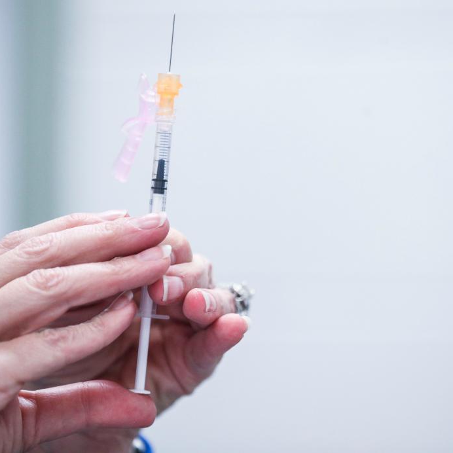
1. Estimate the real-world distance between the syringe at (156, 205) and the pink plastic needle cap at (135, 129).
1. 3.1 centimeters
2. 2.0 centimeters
1
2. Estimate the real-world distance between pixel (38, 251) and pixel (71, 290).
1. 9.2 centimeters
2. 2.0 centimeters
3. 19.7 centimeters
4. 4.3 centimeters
2
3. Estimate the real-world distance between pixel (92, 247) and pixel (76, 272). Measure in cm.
1.3 centimeters.
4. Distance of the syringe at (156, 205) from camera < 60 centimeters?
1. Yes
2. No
1
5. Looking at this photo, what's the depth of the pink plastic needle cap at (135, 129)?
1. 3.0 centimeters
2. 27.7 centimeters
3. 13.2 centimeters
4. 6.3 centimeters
2
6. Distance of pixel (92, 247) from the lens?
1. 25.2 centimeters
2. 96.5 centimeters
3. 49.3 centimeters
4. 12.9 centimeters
1
